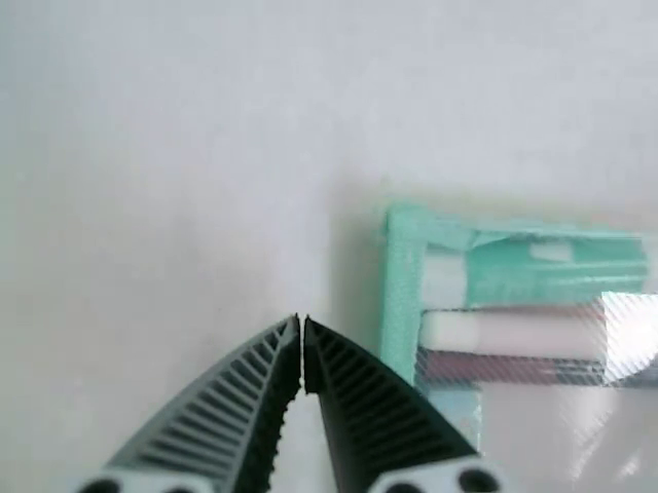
Between the surface at 384,403 and the surface at 158,90, the nearer to the camera turns out to be the surface at 384,403.
A string stretched from the surface at 105,41 to the surface at 384,403 would measure 16.5 cm.
The actual distance between the surface at 33,463 and the surface at 139,146 is close to 13.9 cm.
Along the camera's viewing axis, the surface at 105,41 is 17.5 cm out.
The depth of the surface at 33,463 is 19.3 cm.
Measured point to point, the surface at 158,90 and the surface at 93,111 are 2.6 cm apart.
The range from the camera to the surface at 139,146 is 18.0 cm.
